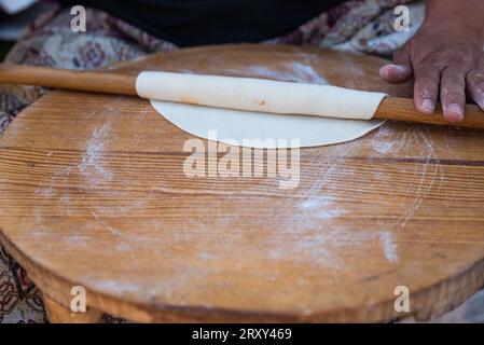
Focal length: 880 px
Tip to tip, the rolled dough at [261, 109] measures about 225 millimeters.
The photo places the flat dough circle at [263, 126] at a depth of 799 millimeters.
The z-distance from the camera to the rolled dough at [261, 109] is 813 millimeters.
